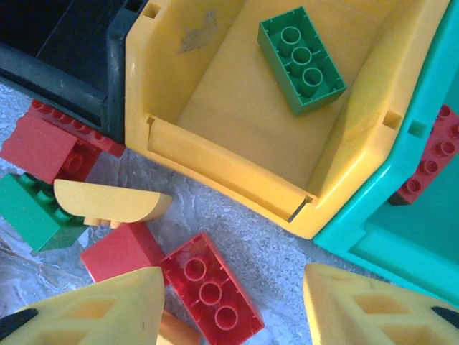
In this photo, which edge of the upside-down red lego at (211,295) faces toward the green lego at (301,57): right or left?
right
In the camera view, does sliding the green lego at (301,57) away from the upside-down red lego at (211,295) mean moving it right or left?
right
